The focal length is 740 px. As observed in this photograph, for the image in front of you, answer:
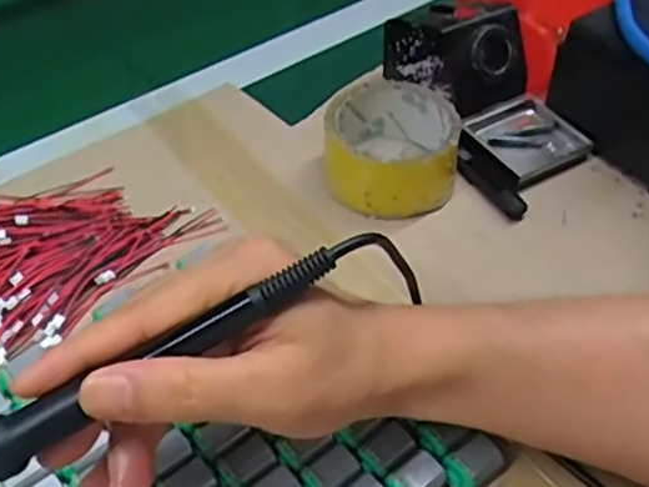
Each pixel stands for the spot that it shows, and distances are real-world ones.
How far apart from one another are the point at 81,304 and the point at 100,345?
0.543 ft

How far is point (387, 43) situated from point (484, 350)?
32.6 cm

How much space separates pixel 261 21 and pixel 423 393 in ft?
3.337

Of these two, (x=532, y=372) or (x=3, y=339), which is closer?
(x=532, y=372)

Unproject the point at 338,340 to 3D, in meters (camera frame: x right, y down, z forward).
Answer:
(0.005, 0.037, 0.280)

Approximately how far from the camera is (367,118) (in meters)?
0.512

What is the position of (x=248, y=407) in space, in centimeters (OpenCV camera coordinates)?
(-2.6, 5.7, 26.0)

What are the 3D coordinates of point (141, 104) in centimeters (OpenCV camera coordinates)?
(-13.5, -10.3, 55.4)

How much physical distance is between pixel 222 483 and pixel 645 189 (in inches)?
13.37

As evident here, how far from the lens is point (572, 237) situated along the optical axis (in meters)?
0.480

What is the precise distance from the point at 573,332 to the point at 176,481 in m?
0.190

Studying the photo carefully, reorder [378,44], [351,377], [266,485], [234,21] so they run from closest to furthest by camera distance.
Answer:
[351,377]
[266,485]
[378,44]
[234,21]

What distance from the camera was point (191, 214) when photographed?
18.71 inches

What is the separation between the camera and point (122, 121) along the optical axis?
53.9 centimetres

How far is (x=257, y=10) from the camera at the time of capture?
3.967ft

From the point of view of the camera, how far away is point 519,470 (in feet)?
1.171

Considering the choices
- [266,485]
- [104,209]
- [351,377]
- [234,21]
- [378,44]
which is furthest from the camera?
[234,21]

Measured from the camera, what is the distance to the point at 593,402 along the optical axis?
0.307 meters

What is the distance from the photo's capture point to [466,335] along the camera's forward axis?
31.0 cm

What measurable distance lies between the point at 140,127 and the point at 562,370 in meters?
0.353

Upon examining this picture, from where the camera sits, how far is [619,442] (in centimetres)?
32.3

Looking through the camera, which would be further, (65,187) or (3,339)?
(65,187)

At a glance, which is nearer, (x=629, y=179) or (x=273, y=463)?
(x=273, y=463)
